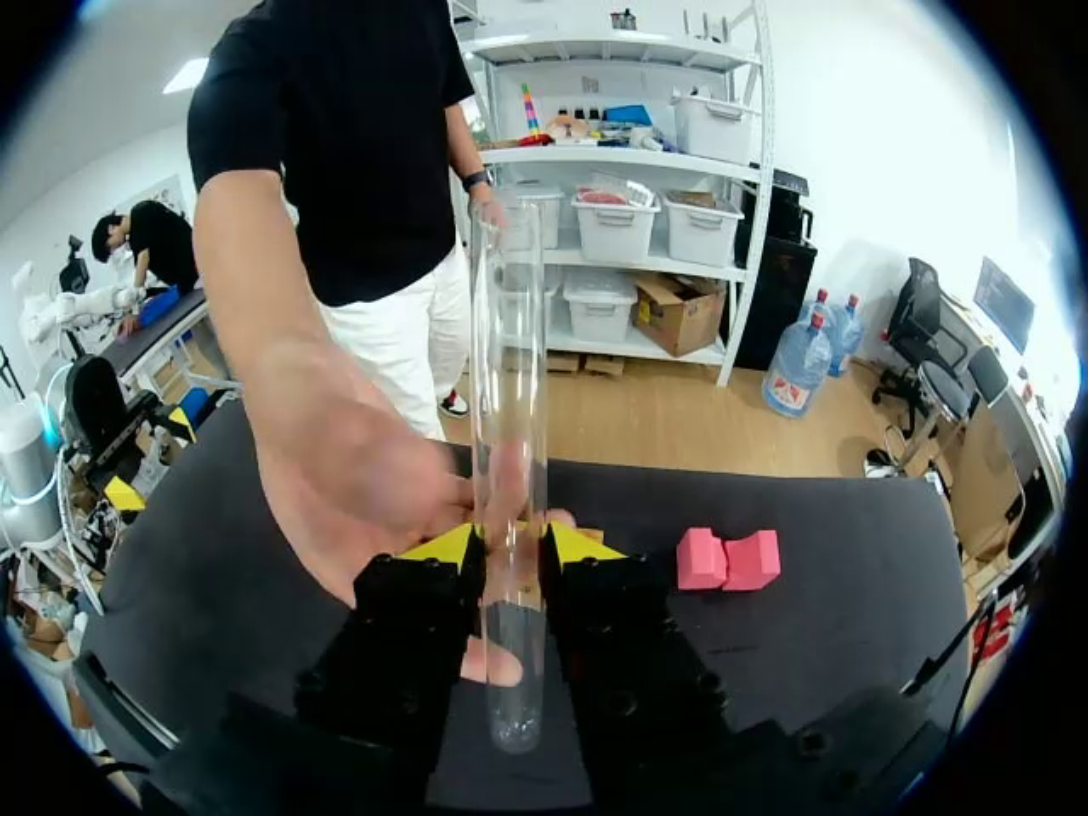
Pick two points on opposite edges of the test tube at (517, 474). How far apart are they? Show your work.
Actual size ~ 2.0 cm
Endpoints: (473, 474), (544, 474)
Apparent size = 544 - 473 = 71 px
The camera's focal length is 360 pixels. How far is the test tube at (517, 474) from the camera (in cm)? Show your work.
Depth = focal length * actual size / apparent size = 360 * 2.0 / 71 = 10.1 cm
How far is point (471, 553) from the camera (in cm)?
8.9
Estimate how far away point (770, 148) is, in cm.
79.4
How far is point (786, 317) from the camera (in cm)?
134.3
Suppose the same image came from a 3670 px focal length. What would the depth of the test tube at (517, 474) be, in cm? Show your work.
Depth = focal length * actual size / apparent size = 3670 * 2.0 / 71 = 103.4 cm
